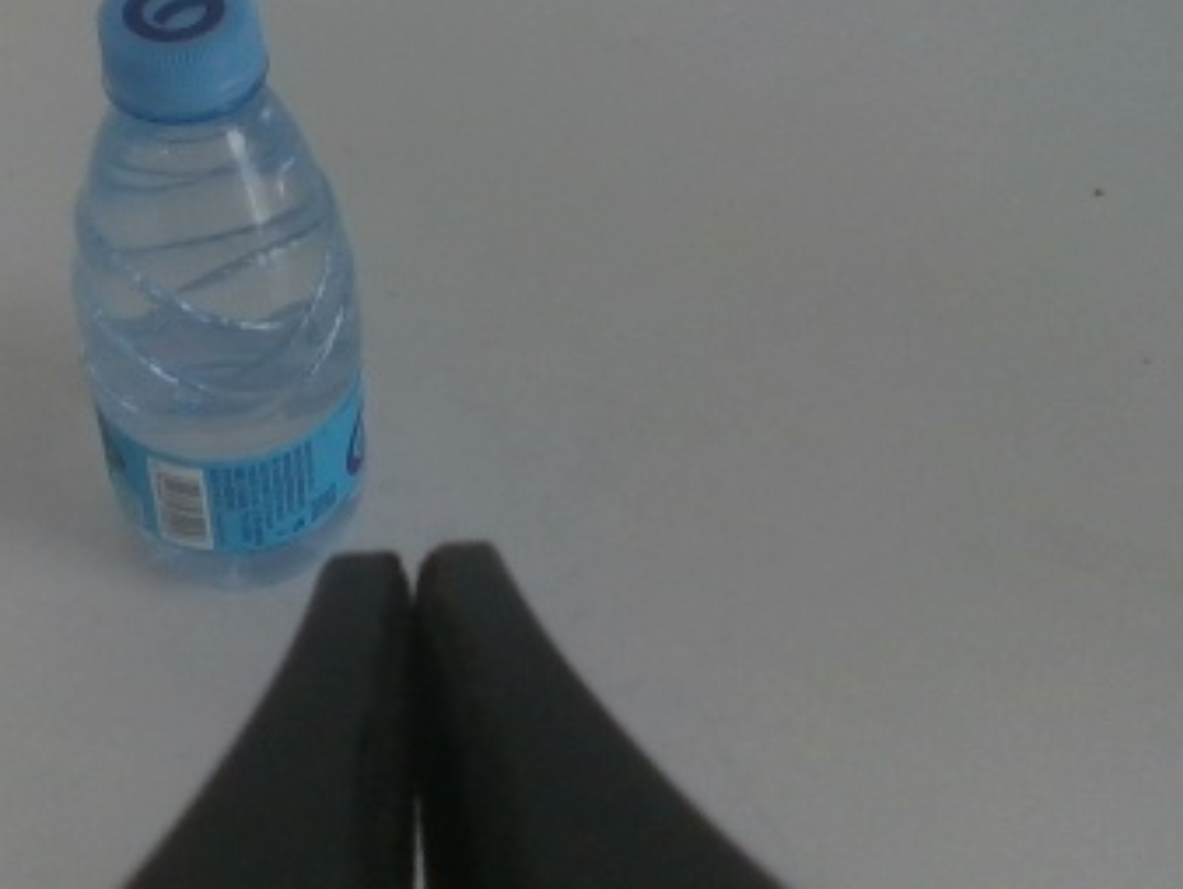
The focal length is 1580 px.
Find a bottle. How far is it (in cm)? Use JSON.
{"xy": [215, 281], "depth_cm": 33.0}
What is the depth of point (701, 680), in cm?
37.6
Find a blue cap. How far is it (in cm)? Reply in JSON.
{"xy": [183, 36], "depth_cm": 28.4}
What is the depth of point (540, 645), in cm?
9.6
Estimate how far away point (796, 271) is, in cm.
46.5
